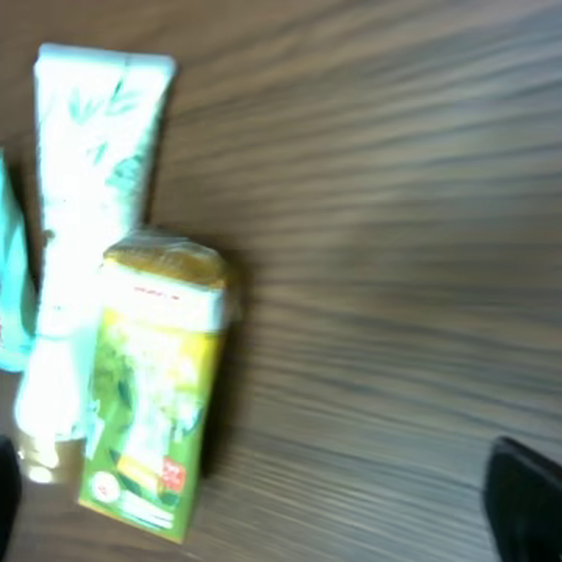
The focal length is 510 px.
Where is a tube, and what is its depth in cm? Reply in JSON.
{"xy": [100, 86], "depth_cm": 23.6}
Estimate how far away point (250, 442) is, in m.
0.25
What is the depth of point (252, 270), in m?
0.23
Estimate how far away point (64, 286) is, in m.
0.24
